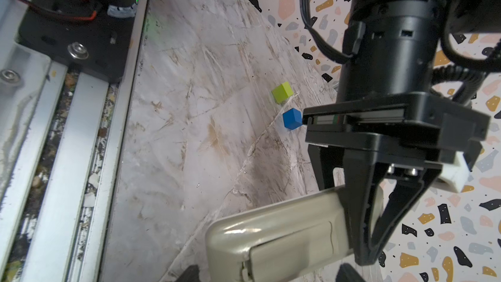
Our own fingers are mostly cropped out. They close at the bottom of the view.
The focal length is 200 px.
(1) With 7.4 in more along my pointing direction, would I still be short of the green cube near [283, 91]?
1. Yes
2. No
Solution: 1
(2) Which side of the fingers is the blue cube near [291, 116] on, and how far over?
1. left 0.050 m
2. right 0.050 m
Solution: 2
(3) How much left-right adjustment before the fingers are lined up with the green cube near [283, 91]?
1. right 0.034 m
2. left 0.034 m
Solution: 1
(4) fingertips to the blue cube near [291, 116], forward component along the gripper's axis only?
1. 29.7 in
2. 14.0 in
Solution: 2
